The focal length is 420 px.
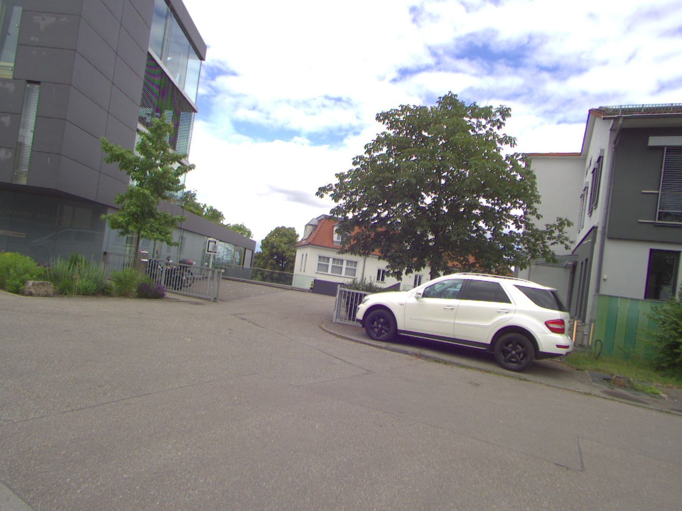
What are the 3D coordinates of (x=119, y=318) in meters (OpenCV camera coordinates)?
(-4.32, 1.18, 8.04)

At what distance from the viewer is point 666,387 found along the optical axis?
8840mm

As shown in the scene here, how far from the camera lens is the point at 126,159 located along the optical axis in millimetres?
12146

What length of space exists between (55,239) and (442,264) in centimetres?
1475

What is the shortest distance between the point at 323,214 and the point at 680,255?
100ft

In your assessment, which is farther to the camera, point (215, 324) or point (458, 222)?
point (458, 222)

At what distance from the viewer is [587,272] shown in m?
16.3

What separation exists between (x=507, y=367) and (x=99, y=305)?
29.5ft

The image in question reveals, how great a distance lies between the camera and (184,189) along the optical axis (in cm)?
1398

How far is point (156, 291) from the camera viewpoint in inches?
489

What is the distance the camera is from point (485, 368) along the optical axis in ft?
27.0

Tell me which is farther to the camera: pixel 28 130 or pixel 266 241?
pixel 266 241

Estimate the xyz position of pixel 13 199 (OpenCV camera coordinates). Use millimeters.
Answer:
(-12913, -2129, 16248)

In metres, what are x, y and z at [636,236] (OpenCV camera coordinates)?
(9.76, -0.58, 14.27)

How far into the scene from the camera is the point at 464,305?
8.95 meters

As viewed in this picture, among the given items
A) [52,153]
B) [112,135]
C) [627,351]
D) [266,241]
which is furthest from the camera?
[266,241]

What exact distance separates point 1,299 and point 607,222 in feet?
56.7

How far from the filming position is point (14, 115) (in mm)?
13116

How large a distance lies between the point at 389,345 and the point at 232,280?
74.6ft

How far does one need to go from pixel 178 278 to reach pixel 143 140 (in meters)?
6.18

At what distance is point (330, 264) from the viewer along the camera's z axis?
40.0 m

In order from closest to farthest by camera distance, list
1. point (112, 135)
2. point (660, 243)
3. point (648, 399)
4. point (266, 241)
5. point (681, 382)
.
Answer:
1. point (648, 399)
2. point (681, 382)
3. point (660, 243)
4. point (112, 135)
5. point (266, 241)

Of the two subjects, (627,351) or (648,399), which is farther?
(627,351)
